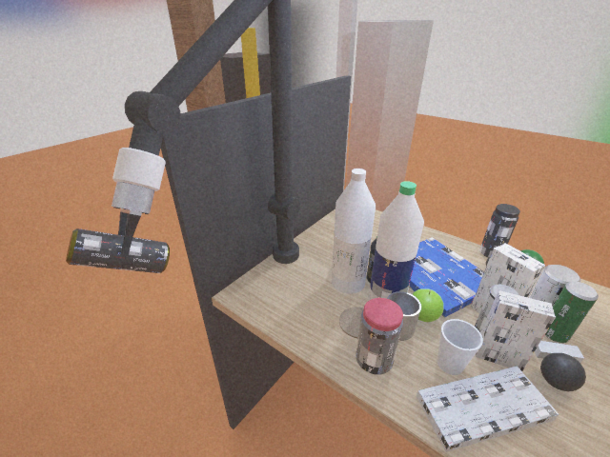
- Quick one: depth of the bottle located at x=396, y=244?
A) 95.0 centimeters
B) 66.0 centimeters
C) 196.5 centimeters
D) 136.6 centimeters
- B)
- Quick one: depth of the box located at x=484, y=407?
A) 134.9 centimeters
B) 87.0 centimeters
C) 36.1 centimeters
D) 56.0 centimeters
- D)
- Quick one: depth of the cup located at x=460, y=337?
A) 258.6 centimeters
B) 64.6 centimeters
C) 129.2 centimeters
D) 32.3 centimeters
- B)
- Quick one: depth of the block located at x=556, y=347?
A) 38.6 centimeters
B) 114.7 centimeters
C) 197.7 centimeters
D) 66.5 centimeters
- D)
- Quick one: depth of the surface at x=349, y=263?
A) 125.6 centimeters
B) 205.5 centimeters
C) 336.2 centimeters
D) 76.7 centimeters
- D)
- Quick one: depth of the surface at x=444, y=359?
A) 36.0 centimeters
B) 62.3 centimeters
C) 107.8 centimeters
- B)
- depth from camera for the surface at x=403, y=265
A) 29.2 centimeters
B) 44.8 centimeters
C) 68.8 centimeters
- C)
